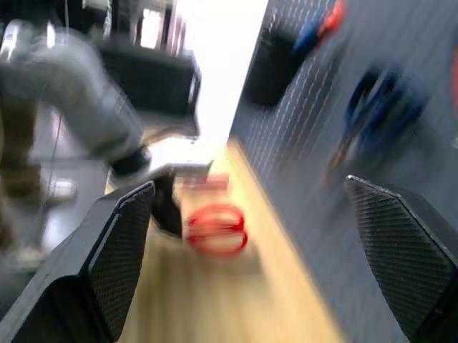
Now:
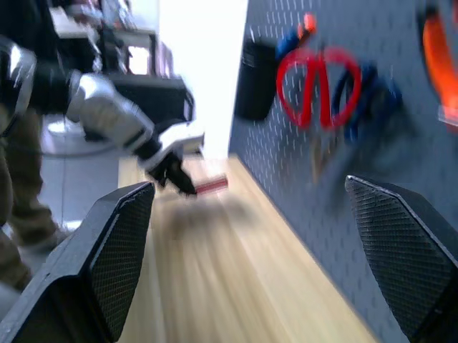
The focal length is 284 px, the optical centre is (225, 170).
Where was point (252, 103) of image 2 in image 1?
[263, 89]
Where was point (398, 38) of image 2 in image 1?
[430, 46]
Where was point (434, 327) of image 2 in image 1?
on the gripper
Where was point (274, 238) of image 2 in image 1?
[263, 230]
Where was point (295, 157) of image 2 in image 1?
[297, 152]
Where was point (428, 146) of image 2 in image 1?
[439, 167]
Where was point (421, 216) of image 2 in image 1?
on the gripper
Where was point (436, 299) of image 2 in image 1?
on the gripper
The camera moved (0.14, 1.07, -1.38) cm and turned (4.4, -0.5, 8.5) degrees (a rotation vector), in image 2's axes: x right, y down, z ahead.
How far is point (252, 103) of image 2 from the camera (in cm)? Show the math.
Match in image 1: (263, 89)
Lens distortion: small
With the camera's turn undone = (263, 89) rotated by (-4.4, 0.5, -8.5) degrees = (254, 107)
Disparity in y = 107 - 103 = 4 px, too small to triangulate
Depth by eye ~ 43.6 cm
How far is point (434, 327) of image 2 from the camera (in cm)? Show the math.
Match in image 1: it moves with the camera, so can't triangulate
Depth by eye ~ 6.5 cm
